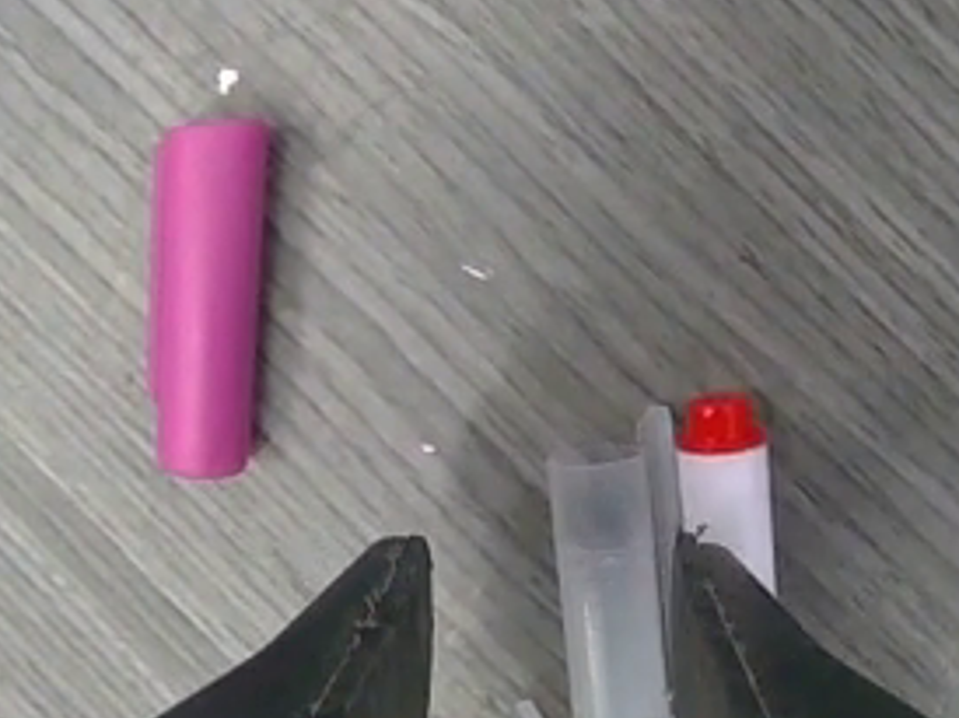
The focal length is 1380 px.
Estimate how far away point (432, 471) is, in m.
0.165
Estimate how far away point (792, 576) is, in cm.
15.9
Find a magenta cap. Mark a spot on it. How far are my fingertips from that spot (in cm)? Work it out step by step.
Where the fingertips would meet: at (538, 559), depth ≈ 14.9 cm
Magenta cap: at (208, 201), depth ≈ 15.3 cm
Ahead = object depth − fingertip depth = 15.3 − 14.9 = 0.4 cm
Right of the fingertips ≈ -3.7 cm
Down from the fingertips ≈ -3.9 cm
Straight-line distance = √(ahead² + right² + down²) = √(0.4² + (-3.7)² + (-3.9)²) = 5.4 cm
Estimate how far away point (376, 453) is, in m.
0.166
